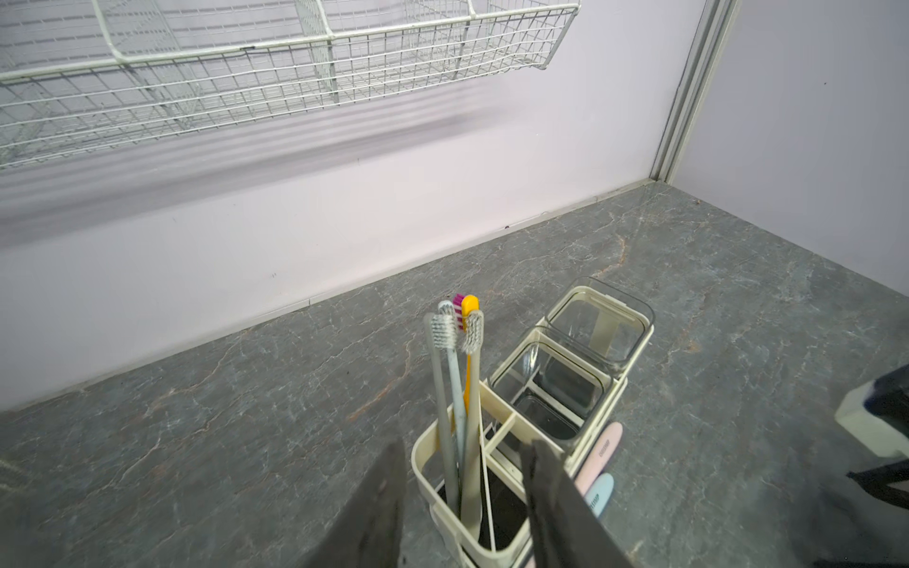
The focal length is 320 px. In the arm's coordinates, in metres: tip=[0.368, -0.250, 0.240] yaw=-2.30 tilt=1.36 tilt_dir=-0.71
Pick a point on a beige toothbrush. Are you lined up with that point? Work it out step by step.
Beige toothbrush: pixel (471, 418)
Where the gripper would land if lowered straight down: below the image
Offset right in the image ≈ 0.003 m
Offset up in the image ≈ 0.071 m
Image right, in the arm's axes = (cos(yaw), sin(yaw)) = (cos(-2.30), sin(-2.30)) = (-0.666, -0.746)
Image up, in the arm's axes = (-sin(yaw), cos(yaw)) = (0.746, -0.666)
Move = offset right · image right + offset up · image up = 0.003 · (-0.666, -0.746) + 0.071 · (0.746, -0.666) = (0.051, -0.050) m
New position = tip + move = (0.368, -0.250) + (0.051, -0.050) = (0.419, -0.300) m
Distance to move = √(0.051² + (-0.050)²) = 0.071 m
Lined up (within 0.02 m)? 0.071 ≥ 0.02, so no
